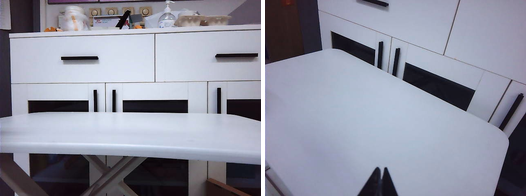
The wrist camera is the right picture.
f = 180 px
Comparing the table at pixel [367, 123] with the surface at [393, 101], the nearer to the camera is the table at pixel [367, 123].
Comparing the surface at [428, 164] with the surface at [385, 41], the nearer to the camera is the surface at [428, 164].
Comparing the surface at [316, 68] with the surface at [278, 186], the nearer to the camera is the surface at [278, 186].
